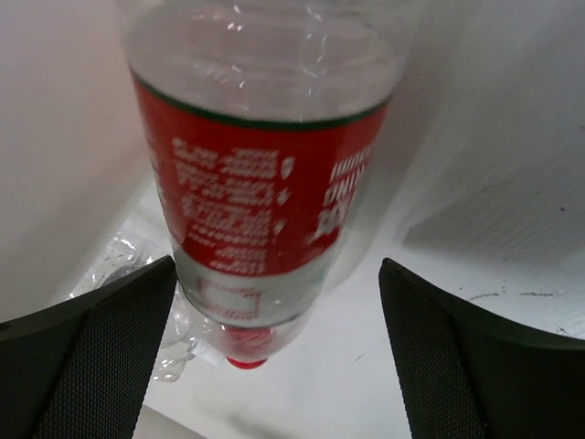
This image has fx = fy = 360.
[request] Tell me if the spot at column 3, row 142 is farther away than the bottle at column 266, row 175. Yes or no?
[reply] yes
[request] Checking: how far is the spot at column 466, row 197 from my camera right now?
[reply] 13.0 centimeters
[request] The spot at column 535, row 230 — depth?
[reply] 12.9 centimeters
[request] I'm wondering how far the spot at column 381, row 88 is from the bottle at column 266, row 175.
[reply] 5.5 centimeters
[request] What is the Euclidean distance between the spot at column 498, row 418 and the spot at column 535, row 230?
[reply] 8.6 centimeters
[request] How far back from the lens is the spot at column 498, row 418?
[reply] 6.7 centimeters
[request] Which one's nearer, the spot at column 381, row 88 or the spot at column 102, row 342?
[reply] the spot at column 102, row 342
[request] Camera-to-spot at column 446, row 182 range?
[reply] 12.9 centimeters
